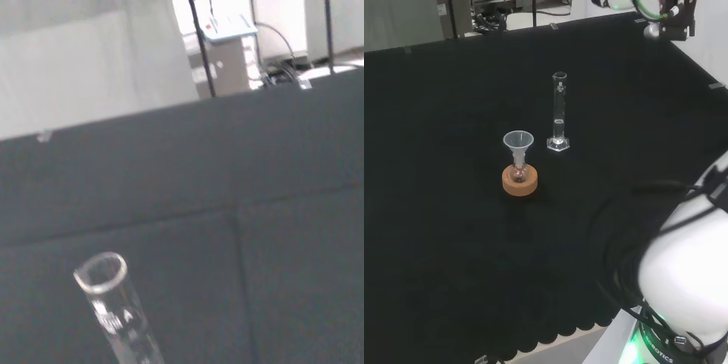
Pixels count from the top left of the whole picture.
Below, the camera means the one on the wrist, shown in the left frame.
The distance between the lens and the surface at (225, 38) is 2024 millimeters.
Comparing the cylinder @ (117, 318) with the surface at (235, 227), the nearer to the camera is the cylinder @ (117, 318).
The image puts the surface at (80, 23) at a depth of 1770 millimeters.
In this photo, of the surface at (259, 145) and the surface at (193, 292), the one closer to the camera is the surface at (193, 292).
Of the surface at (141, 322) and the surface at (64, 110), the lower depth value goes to the surface at (141, 322).
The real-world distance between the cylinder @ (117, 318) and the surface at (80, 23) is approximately 1684 millimeters.
